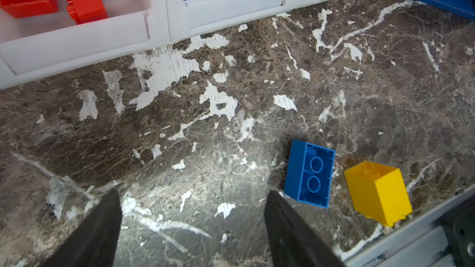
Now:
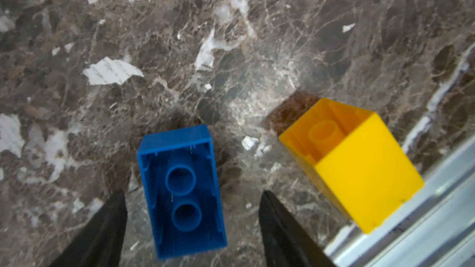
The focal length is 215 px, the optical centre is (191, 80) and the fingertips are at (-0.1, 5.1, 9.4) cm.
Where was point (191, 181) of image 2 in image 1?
[320, 167]
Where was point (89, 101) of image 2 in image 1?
[270, 110]
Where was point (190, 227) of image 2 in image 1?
[313, 191]
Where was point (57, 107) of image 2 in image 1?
[256, 106]
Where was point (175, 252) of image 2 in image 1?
[306, 200]
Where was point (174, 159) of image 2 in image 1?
[314, 154]
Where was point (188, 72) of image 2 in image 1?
[315, 119]
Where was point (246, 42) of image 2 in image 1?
[341, 118]
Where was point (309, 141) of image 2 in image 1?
[364, 174]
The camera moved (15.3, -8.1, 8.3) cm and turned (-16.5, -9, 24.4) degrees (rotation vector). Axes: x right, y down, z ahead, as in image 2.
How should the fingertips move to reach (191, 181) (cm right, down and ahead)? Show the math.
In image 1: (320, 167)
Lens distortion: small
Corrected for the turn = (320, 167) rotated by (16.5, 9, -24.4) degrees = (379, 37)
Shift in x = 379 - 191 = 188 px
Pixels from centre = 379 - 191 = 188 px
Depth = (focal length * move right - pixels from centre * move ahead) / shift = (215 * 15.3 - 188 * 8.3) / 188 = (3289.5 - 1560.4) / 188 = 1729.1 / 188 = 9.2 cm
Right of the camera: about 0.0 cm
Down from the camera: about 4.1 cm
Offset = (right, down, depth) - fingertips = (0.0, 4.1, 9.2) - (-0.1, 5.1, 9.4) = (0.1, -1.0, -0.2) cm
Between the fingers? maybe
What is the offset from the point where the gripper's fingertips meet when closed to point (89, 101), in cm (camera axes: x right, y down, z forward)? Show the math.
In image 1: (270, 110)
Lens distortion: small
Corrected for the turn = (270, 110) rotated by (16.5, 9, -24.4) degrees = (305, 2)
Shift in x = 305 - 89 = 216 px
Pixels from centre = 305 - 191 = 114 px
Depth = (focal length * move right - pixels from centre * move ahead) / shift = (215 * 15.3 - 114 * 8.3) / 216 = (3289.5 - 946.2) / 216 = 2343.3 / 216 = 10.8 cm
Right of the camera = (x - centre x) * depth / focal length = (89 - 191) * 10.8 / 215 = -5.1 cm
Down from the camera = (y - centre y) * depth / focal length = (101 - 80) * 10.8 / 215 = 1.1 cm
Offset = (right, down, depth) - fingertips = (-5.1, 1.1, 10.8) - (-0.1, 5.1, 9.4) = (-5.0, -4.0, 1.4) cm
Between the fingers? no
